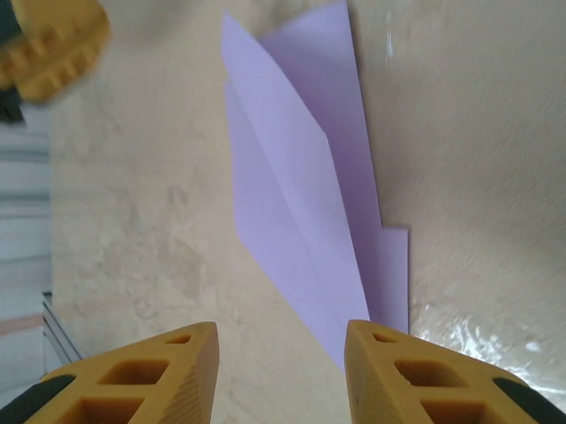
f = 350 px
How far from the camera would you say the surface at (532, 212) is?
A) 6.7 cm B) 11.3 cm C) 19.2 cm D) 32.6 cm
B
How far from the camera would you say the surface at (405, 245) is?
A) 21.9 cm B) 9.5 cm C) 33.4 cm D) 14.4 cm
D
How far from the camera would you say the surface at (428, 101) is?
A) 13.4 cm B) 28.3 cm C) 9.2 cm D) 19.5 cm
A
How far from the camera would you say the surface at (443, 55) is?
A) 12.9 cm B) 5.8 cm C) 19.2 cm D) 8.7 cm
A
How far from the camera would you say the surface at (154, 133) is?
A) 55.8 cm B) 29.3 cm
B
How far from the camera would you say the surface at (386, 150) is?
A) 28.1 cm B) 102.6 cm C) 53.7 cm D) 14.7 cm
D
